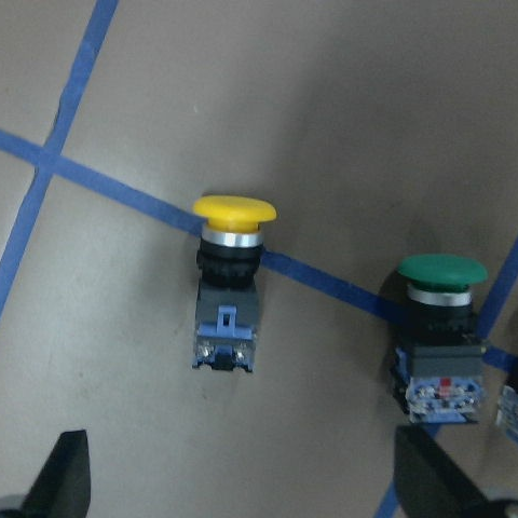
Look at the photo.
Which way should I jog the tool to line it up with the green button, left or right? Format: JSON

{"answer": "right"}

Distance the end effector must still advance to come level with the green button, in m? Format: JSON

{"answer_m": 0.073}

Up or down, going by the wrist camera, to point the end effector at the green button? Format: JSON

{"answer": "up"}

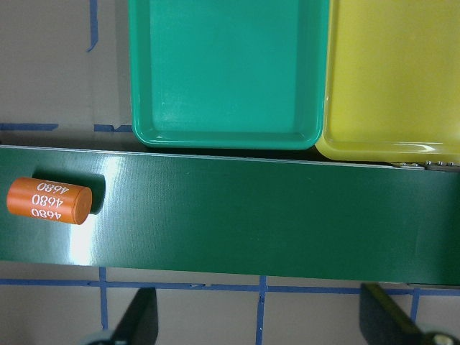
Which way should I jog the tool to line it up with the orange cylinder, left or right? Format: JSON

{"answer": "left"}

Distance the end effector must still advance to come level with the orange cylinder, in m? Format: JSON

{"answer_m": 0.232}

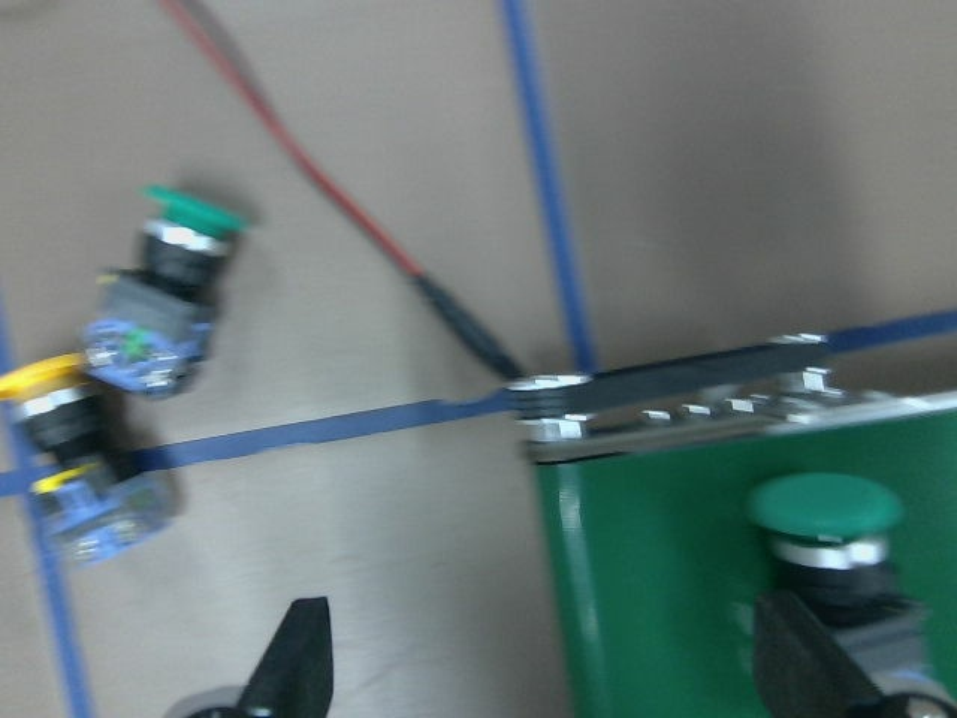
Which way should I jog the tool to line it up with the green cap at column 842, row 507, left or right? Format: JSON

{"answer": "right"}

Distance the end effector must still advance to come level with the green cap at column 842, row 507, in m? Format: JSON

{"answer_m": 0.066}

